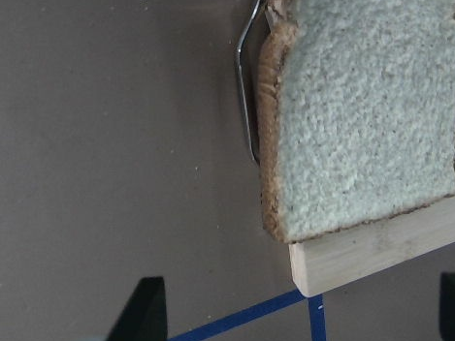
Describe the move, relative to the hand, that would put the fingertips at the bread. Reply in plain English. To get to the bread: 3.1 centimetres right, 7.7 centimetres up and 4.7 centimetres forward.
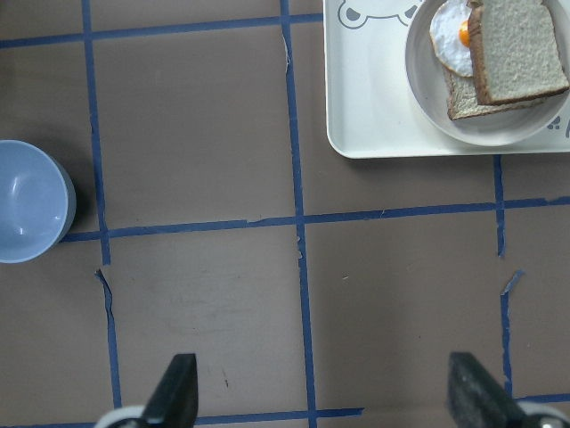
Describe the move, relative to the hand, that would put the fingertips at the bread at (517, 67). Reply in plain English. To get to the bread at (517, 67): 23.9 centimetres right, 18.8 centimetres up and 30.8 centimetres forward.
